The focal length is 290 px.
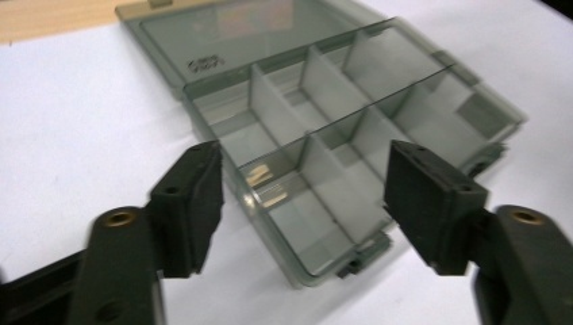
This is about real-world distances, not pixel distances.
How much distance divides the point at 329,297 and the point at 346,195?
5.7cm

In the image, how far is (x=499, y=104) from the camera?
214 millimetres

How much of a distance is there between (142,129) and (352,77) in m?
0.171

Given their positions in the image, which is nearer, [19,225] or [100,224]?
[100,224]

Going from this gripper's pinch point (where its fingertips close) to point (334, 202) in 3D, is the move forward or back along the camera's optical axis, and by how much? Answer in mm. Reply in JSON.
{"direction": "forward", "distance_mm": 68}

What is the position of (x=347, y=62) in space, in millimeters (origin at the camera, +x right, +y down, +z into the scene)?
(52, -85, 249)

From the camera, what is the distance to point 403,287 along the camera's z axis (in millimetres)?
170

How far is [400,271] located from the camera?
0.175 m

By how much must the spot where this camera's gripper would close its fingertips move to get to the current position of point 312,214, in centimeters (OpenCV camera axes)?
(0.7, 3.1, 7.4)

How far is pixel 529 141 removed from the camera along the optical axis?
0.834ft

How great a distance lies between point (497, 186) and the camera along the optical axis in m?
0.223

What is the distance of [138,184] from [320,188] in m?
0.113

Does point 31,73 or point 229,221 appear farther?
point 31,73

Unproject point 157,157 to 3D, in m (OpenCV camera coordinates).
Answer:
(-0.084, -0.003, 0.191)

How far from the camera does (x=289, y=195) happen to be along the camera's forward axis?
7.48 inches

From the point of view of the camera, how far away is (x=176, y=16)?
0.268 meters

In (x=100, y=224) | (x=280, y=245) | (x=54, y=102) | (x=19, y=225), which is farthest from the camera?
(x=54, y=102)

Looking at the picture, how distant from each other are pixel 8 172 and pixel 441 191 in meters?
0.224

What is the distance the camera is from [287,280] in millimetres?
163

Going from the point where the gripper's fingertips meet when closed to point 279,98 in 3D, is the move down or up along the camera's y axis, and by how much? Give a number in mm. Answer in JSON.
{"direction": "up", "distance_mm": 41}

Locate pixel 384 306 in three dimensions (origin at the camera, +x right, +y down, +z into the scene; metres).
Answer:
(0.055, 0.080, 0.163)

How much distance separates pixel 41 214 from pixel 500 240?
20.8 cm

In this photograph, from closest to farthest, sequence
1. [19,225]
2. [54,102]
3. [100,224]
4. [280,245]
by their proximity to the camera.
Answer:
[100,224] < [280,245] < [19,225] < [54,102]

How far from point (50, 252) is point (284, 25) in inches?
10.12

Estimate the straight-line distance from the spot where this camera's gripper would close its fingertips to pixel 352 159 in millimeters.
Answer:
109

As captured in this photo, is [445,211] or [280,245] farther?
[280,245]

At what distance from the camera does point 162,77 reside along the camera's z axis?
0.722 feet
